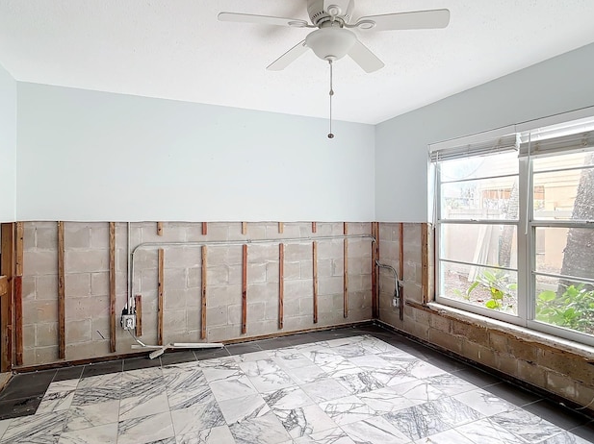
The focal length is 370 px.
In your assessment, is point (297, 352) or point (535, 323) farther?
point (297, 352)

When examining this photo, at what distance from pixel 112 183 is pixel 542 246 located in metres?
4.13

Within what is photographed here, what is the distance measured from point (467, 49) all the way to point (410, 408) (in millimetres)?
2813

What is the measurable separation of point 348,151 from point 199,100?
2.04 metres

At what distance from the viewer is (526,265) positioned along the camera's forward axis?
3248 millimetres

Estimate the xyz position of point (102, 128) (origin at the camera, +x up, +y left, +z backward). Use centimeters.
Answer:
(96, 199, -378)

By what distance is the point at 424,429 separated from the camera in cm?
256

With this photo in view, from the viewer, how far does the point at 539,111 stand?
10.1 ft

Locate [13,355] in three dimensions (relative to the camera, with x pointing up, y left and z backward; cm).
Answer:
(-126, 267, -348)

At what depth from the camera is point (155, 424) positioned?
2636 mm

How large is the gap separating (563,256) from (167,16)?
3.47 m

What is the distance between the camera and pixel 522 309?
10.8 feet

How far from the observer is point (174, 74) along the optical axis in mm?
3322

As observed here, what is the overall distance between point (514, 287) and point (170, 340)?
11.6ft

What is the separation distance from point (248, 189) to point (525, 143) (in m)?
2.87

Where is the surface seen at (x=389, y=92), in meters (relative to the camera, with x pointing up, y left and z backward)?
(1.35, -0.97, -3.83)

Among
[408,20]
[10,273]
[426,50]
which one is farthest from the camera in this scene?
[10,273]

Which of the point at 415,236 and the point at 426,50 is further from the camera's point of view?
the point at 415,236

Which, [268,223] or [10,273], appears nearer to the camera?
[10,273]

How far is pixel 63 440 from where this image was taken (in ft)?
8.04

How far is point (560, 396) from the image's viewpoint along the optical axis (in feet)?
9.46

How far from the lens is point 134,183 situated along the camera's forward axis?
3902 mm

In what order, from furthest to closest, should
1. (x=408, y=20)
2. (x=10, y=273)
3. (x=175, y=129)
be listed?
(x=175, y=129) > (x=10, y=273) > (x=408, y=20)
